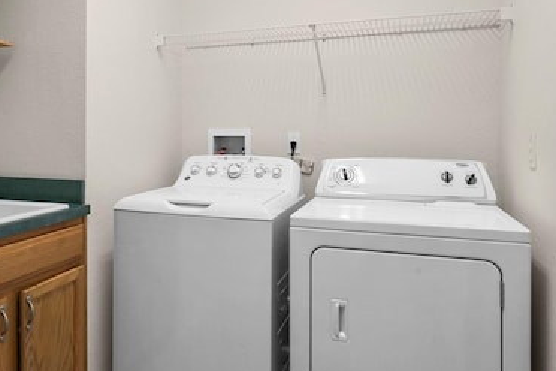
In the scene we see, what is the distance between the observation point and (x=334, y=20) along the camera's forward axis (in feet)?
7.76

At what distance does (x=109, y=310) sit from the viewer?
206cm

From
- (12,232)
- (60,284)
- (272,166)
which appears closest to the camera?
(12,232)

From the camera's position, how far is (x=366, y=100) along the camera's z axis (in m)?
2.37

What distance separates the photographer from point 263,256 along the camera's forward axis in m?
1.70

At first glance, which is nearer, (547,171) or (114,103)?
(547,171)

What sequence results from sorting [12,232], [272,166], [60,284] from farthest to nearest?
[272,166], [60,284], [12,232]

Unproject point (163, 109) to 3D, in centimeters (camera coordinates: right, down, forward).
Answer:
(-64, -43, 242)

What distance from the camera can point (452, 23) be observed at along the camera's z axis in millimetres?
2201

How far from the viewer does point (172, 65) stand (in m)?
2.50

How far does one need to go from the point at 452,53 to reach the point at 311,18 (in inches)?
28.7

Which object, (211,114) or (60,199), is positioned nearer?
(60,199)

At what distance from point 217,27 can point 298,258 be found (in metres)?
1.53

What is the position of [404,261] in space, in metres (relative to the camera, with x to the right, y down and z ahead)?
(0.41, 0.24, 1.57)

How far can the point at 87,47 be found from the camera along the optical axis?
1.74 metres

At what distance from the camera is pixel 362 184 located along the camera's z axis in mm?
2107

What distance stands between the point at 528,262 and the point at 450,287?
237mm

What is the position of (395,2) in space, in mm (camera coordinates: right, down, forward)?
(594, -944, 2276)

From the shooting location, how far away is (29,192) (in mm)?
1867

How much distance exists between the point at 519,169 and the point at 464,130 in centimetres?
46

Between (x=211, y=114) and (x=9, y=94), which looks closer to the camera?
(x=9, y=94)

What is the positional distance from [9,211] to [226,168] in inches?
39.4

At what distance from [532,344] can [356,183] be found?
86cm
